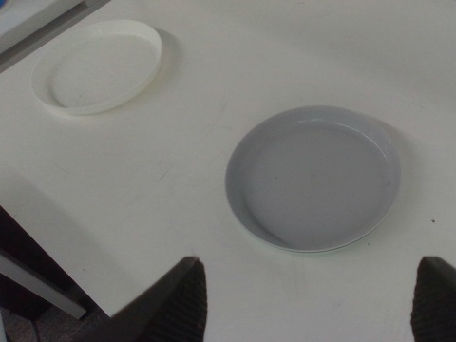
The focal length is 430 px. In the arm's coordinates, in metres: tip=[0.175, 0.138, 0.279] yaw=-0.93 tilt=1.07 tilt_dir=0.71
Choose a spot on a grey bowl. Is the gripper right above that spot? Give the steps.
Grey bowl: pixel (312, 181)
Where the gripper would land: below the picture
Offset right in the picture ~ -0.011 m
Offset up in the picture ~ 0.234 m
Picture right, in the arm's axes = (cos(yaw), sin(yaw)) = (cos(-0.93), sin(-0.93)) = (0.598, -0.802)
Picture up, in the arm's axes = (-sin(yaw), cos(yaw)) = (0.802, 0.598)
Move = offset right * picture right + offset up * picture up = -0.011 * (0.598, -0.802) + 0.234 * (0.802, 0.598) = (0.181, 0.149) m
Target = tip + move = (0.175, 0.138) + (0.181, 0.149) = (0.356, 0.287) m
Length of the move = sqrt(0.181**2 + 0.149**2) = 0.234 m
Lined up (within 0.02 m)? 0.234 >= 0.02, so no
